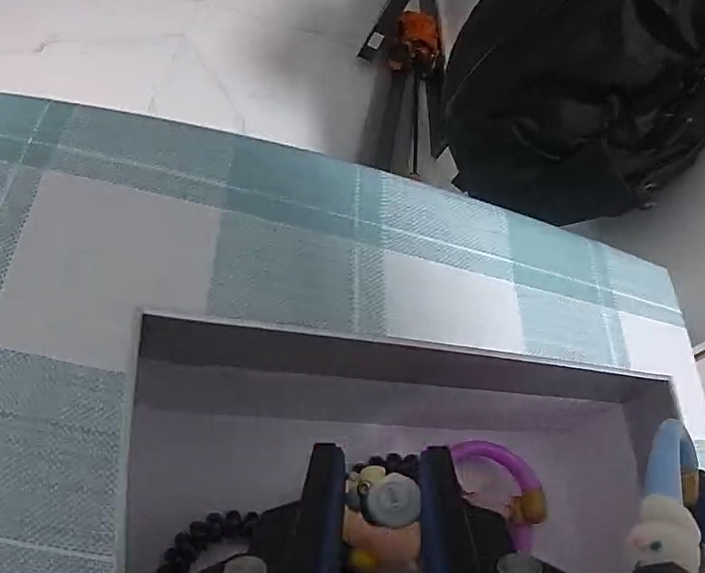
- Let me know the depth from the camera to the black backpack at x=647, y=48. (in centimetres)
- About 32.4 centimetres from the camera.
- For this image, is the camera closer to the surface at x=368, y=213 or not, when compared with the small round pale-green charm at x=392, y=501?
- No
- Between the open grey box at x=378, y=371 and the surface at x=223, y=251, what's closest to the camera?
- The open grey box at x=378, y=371 is in front.
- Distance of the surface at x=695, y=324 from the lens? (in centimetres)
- Looks like 38.8 centimetres.
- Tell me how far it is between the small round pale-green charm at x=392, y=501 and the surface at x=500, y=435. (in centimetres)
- 10.3 centimetres or so.
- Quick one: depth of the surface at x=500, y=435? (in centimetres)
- I'd say 20.6 centimetres.
